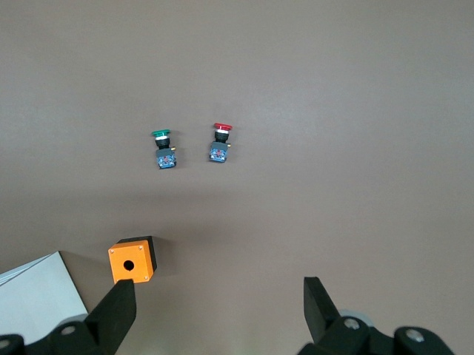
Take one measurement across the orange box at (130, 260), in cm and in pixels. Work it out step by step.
True size ≈ 8.9 cm
Edges: (110, 264), (154, 257)
Size in pixels = √((154 − 110)² + (264 − 257)²) = 45 px
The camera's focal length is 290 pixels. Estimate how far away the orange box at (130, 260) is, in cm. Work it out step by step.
Distance from the camera = focal length × true size ÷ size in pixels = 290 × 8.9 ÷ 45 = 57.4 cm
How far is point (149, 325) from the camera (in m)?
0.665
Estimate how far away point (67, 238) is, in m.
0.637
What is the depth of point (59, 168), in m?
0.618
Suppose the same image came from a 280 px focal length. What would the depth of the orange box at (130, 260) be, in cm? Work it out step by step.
Distance from the camera = focal length × true size ÷ size in pixels = 280 × 8.9 ÷ 45 = 55.4 cm
